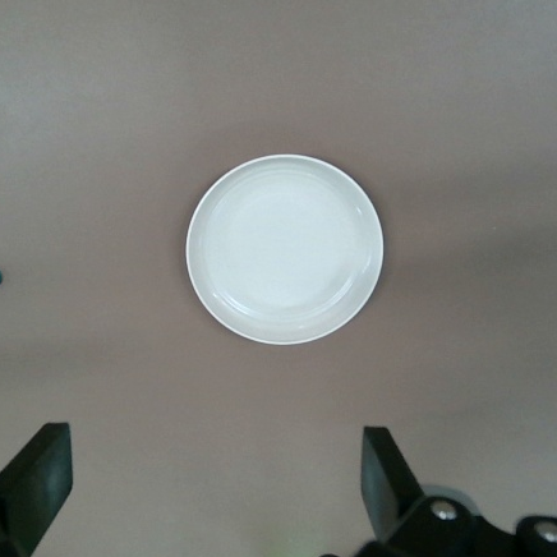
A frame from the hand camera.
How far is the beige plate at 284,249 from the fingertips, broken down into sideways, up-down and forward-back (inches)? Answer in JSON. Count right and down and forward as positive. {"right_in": 1.8, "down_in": -1.0, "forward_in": 14.1}
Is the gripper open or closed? It is open.
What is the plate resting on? A plain greyish-brown surface.
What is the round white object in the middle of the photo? It is a plate.
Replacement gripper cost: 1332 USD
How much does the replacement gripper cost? The replacement gripper costs 1332 USD.
